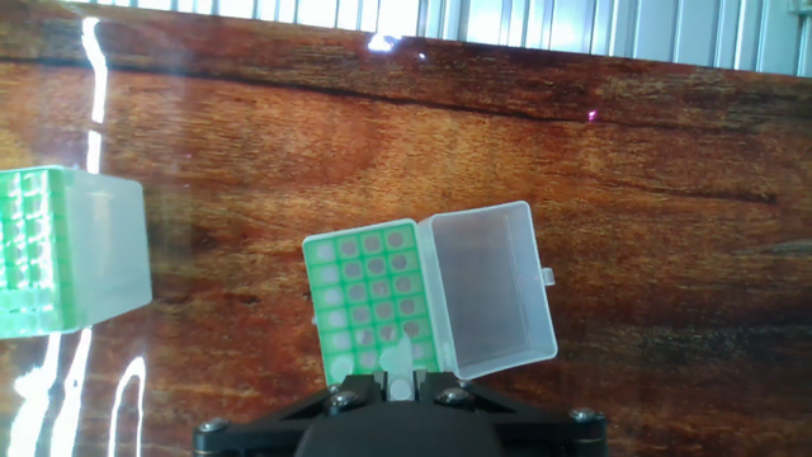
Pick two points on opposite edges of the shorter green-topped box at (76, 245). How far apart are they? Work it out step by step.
True size ≈ 12.2 cm
Endpoints: (76, 170), (76, 329)
Apparent size = 329 - 170 = 159 px
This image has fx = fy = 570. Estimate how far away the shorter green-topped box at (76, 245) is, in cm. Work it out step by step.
Depth = focal length * true size / apparent size = 570 * 12.2 / 159 = 43.7 cm
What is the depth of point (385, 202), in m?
0.556
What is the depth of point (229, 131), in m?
0.558
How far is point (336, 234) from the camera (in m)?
0.424
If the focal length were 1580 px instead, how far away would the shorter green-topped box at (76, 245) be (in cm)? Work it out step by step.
Depth = focal length * true size / apparent size = 1580 * 12.2 / 159 = 121.2 cm
